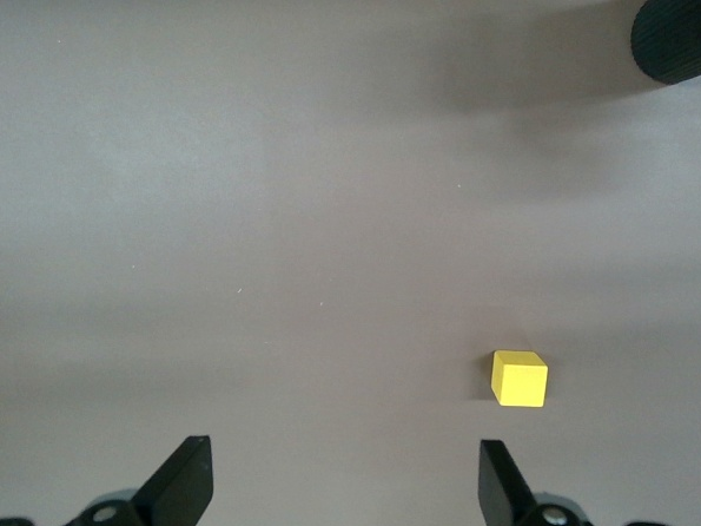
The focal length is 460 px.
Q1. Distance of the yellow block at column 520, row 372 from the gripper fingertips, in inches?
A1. 15.1

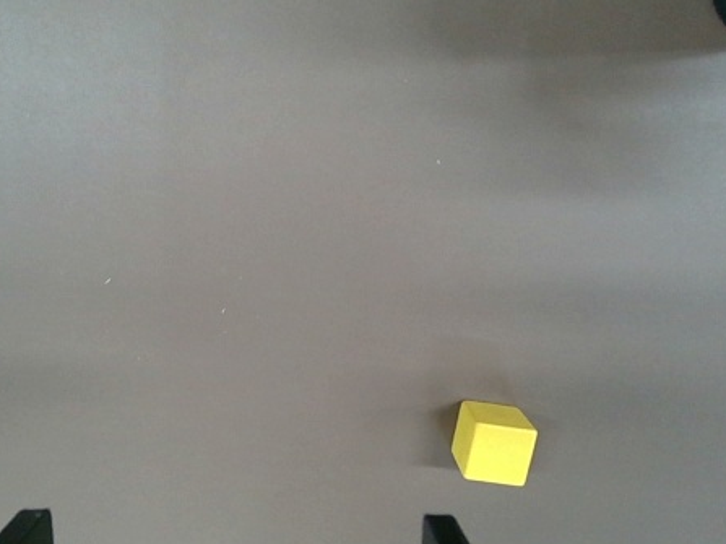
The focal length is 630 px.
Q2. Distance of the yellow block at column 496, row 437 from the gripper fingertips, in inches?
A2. 14.8

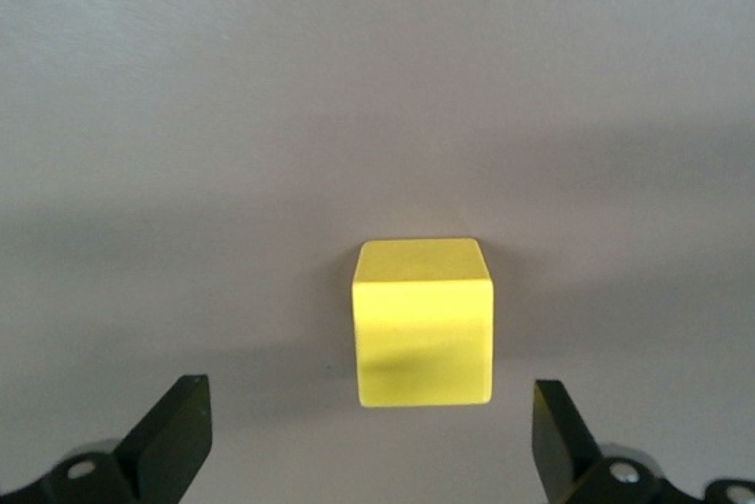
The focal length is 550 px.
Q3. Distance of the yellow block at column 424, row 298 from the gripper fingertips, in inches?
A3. 1.6

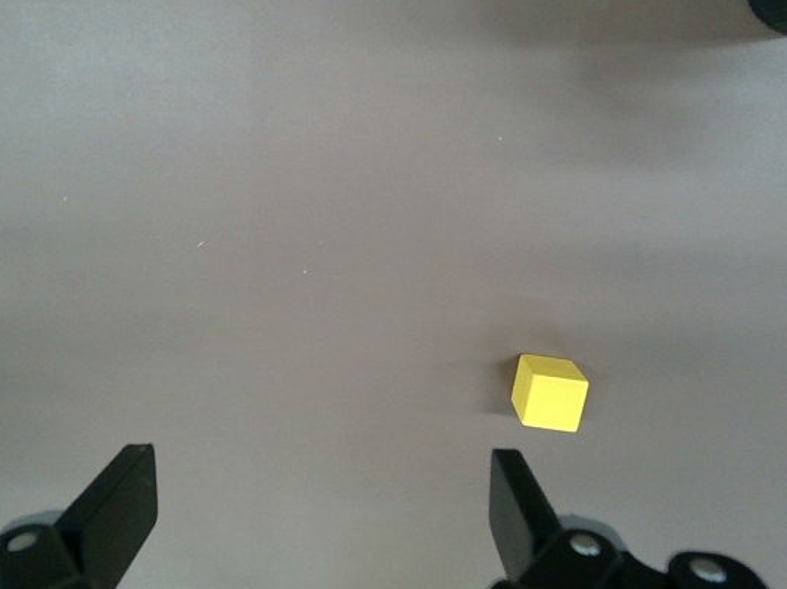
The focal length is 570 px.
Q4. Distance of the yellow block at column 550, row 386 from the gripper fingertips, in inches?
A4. 14.7

